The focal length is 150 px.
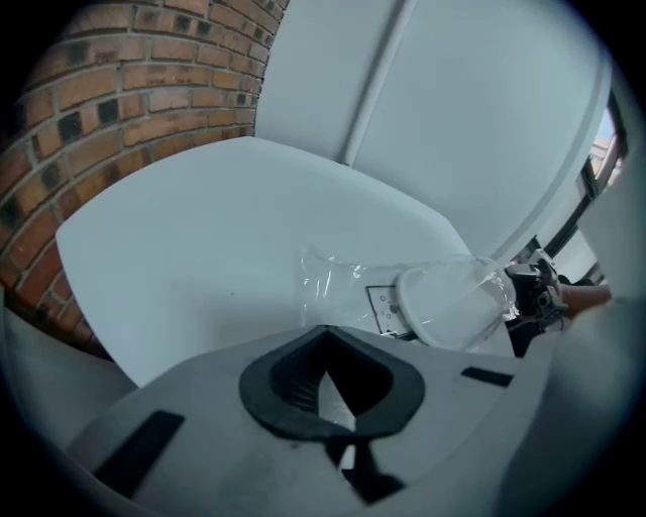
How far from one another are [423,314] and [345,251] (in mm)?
114

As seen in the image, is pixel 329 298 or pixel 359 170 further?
pixel 359 170

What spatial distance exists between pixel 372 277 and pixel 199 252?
172mm

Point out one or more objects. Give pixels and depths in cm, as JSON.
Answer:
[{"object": "slipper", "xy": [448, 302], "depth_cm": 17.4}]

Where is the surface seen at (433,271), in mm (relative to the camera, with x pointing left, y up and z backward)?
(-172, -26, -210)

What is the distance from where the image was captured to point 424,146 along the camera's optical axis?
1.327 feet

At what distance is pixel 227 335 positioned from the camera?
0.273 feet

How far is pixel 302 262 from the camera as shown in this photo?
14.4cm

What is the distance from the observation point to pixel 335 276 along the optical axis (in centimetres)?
14.5

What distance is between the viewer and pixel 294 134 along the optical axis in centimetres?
48.1

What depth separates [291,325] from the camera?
0.102 m

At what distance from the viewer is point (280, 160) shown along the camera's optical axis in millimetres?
326

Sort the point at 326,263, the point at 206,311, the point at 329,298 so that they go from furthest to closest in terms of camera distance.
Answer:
the point at 326,263 > the point at 329,298 > the point at 206,311

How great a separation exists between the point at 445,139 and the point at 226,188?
2.148 feet

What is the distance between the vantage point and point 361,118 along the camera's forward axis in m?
0.385

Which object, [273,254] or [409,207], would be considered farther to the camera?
[409,207]

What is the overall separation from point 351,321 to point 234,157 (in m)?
0.386

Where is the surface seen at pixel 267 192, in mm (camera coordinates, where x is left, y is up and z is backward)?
(84, 94, -211)
